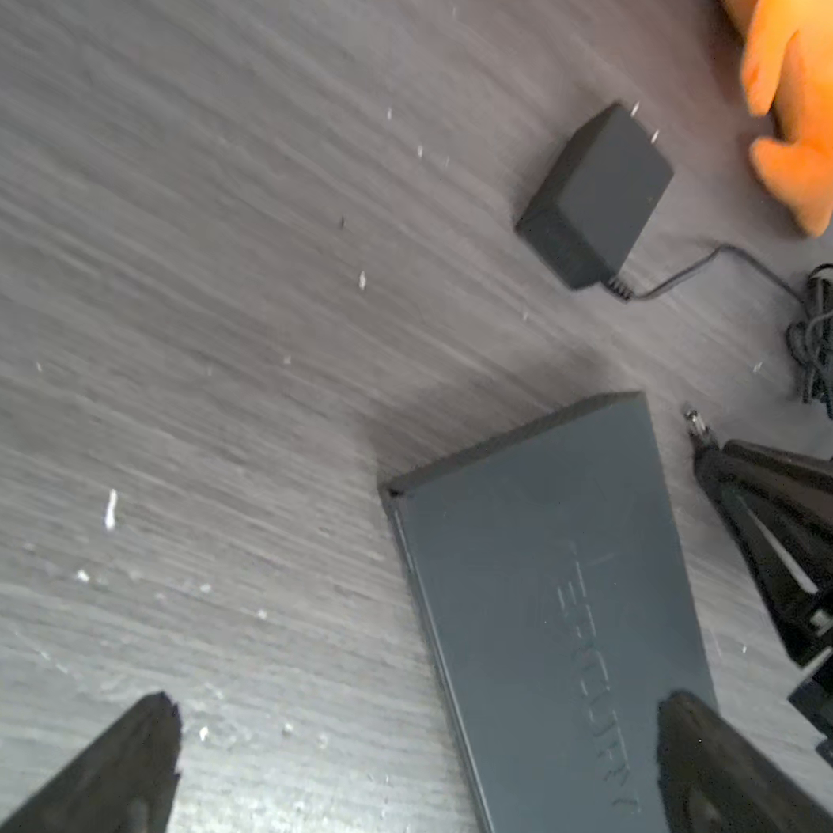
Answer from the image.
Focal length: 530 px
What is the fingertip distance to the black power adapter seen at (584, 218)? I need it in centimetres. Roughly 16.1 cm.
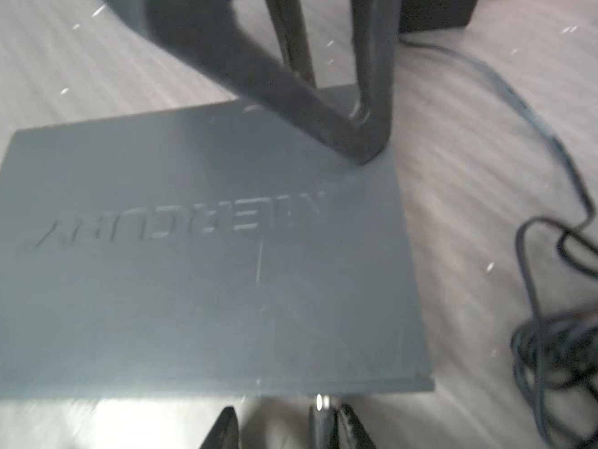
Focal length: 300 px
What is the fingertip distance to the thin black power lead seen at (566, 347)? I need it in centimetres. Roughly 9.2 cm.
